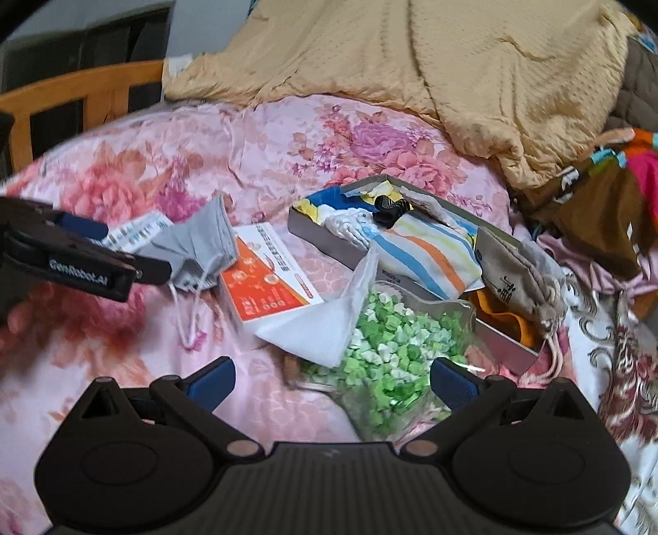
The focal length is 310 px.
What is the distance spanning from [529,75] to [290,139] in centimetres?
72.2

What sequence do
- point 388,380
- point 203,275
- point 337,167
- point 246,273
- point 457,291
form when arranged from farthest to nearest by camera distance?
point 337,167 > point 457,291 > point 246,273 > point 203,275 > point 388,380

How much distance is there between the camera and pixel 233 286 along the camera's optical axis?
0.252 meters

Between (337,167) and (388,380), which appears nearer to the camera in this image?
(388,380)

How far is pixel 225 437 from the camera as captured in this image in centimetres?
6.0

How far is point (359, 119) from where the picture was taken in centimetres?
60.2

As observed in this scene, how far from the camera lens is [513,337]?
0.916 ft

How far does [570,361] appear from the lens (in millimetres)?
252

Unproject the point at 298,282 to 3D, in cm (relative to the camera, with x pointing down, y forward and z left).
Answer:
(-0.4, 27.8, 3.1)

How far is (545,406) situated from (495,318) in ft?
0.876

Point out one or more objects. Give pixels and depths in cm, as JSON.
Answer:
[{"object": "white tissue", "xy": [325, 325], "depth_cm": 21.3}, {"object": "beige drawstring pouch", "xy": [514, 275], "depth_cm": 29.6}]

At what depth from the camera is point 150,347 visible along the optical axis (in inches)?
7.92

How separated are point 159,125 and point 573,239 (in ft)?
2.370

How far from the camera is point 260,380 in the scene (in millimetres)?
235

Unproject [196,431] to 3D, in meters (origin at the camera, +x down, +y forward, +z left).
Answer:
(0.034, 0.061, 0.032)

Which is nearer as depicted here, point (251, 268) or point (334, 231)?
point (251, 268)

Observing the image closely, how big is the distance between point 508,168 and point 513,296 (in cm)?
40.6

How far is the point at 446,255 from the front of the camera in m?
0.307
